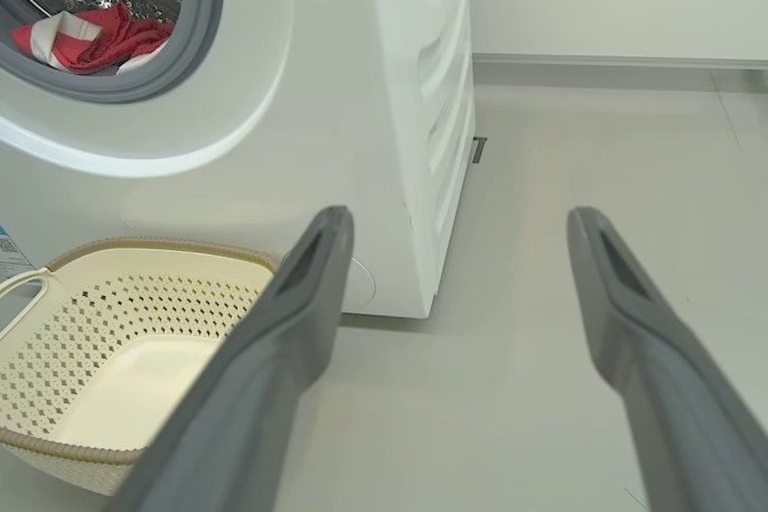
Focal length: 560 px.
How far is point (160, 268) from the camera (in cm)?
61.1
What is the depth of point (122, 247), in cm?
59.7
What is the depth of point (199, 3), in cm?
44.4
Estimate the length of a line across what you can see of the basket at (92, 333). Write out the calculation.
Real size ≈ 23.7 cm
Endpoints: (8, 449), (161, 241)
Apparent size = √((161 - 8)² + (449 - 241)²) = 258 px
